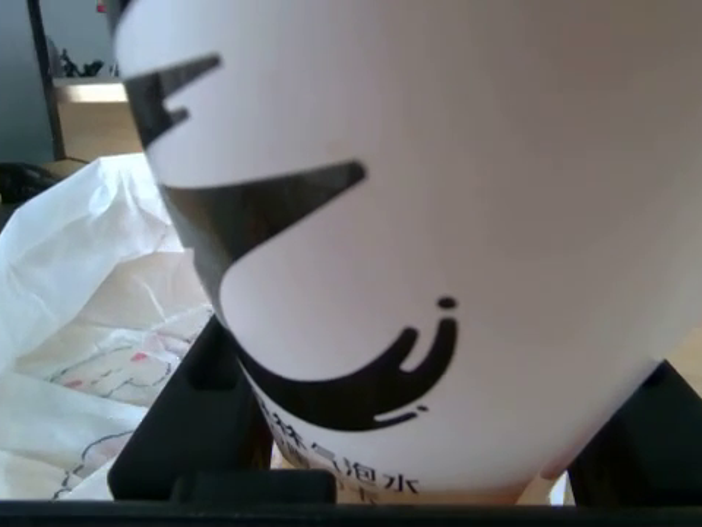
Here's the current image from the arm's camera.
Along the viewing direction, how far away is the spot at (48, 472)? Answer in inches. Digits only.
10.7
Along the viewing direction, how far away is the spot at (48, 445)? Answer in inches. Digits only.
11.6
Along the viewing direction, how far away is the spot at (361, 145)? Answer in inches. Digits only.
1.8
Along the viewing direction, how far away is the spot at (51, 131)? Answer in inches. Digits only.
21.3
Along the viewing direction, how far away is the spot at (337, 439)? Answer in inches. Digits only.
2.8
